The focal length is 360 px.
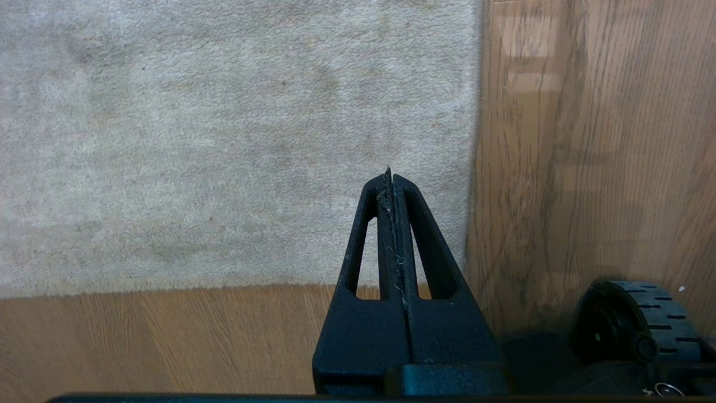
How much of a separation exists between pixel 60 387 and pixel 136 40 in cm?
66.3

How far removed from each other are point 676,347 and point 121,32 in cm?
71.2

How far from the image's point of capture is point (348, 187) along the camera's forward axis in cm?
46.3

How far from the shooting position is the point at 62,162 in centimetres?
47.6

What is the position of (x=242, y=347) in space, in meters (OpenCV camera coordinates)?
(-0.190, 0.230, 0.593)

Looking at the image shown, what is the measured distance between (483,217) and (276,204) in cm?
27.6

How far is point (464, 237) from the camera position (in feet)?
1.605

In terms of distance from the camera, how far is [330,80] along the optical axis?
41.5 cm

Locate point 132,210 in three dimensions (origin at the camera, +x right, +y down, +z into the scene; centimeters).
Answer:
(-30.9, 0.3, 49.5)

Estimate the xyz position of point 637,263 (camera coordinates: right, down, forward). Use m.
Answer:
(0.392, 0.079, 0.505)

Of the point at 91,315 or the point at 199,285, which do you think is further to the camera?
the point at 91,315

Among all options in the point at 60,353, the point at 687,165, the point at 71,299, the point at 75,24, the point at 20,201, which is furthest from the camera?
the point at 60,353

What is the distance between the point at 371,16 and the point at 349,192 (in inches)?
7.99

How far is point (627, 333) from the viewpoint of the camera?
17.13 inches

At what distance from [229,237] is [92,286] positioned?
261 mm

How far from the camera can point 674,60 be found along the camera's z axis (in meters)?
0.401

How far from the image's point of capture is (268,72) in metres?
0.414

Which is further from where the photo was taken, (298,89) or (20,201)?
(20,201)

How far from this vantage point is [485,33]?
39.9 cm

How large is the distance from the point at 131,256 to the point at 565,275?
0.629m

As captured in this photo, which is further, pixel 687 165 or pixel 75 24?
pixel 687 165

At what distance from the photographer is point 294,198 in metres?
0.474

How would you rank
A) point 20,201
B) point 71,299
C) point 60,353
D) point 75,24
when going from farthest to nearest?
1. point 60,353
2. point 71,299
3. point 20,201
4. point 75,24
